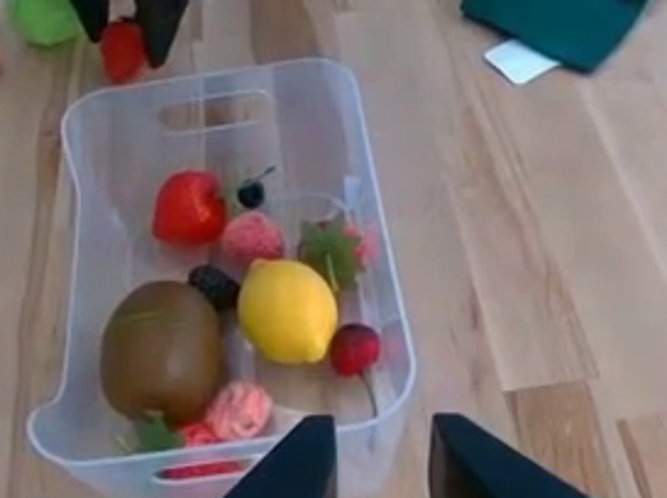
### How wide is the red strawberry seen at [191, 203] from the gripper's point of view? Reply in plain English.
Best guess: 0.037 m.

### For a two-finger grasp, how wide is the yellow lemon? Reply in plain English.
roughly 0.044 m

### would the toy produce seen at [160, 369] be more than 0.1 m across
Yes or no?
No.

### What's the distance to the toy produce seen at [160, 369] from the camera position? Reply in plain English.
It's about 0.328 m away.

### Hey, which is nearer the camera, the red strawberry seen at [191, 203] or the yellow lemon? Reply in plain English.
Going with the yellow lemon.

